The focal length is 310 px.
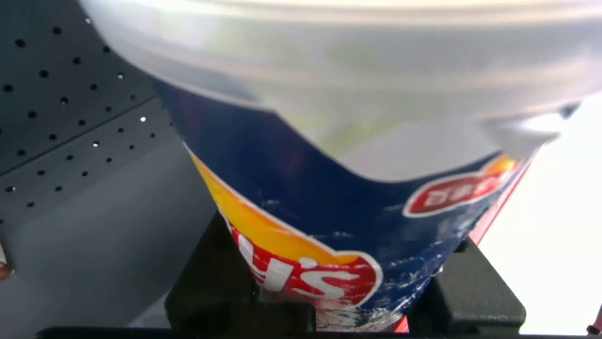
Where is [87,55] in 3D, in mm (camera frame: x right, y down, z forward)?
(-174, -97, 250)

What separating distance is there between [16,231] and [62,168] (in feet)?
0.23

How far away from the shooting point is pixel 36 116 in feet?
0.81

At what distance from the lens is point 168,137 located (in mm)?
347

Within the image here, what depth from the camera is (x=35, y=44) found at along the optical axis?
22.4 cm

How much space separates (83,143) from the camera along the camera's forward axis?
28.3 centimetres

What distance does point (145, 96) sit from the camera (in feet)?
1.00

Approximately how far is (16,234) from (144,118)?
15.3 cm

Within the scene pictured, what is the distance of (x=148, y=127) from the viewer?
1.059ft

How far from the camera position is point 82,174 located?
0.30 m

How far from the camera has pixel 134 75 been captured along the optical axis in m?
0.28

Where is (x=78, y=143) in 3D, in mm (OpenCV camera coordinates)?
(-204, -28, 279)

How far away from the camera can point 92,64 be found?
0.839 feet

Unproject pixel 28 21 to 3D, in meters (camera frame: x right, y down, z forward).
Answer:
(-0.192, -0.107, 0.215)

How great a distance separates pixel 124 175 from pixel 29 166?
3.05 inches

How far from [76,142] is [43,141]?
2.4 centimetres

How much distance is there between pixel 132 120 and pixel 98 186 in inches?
3.02
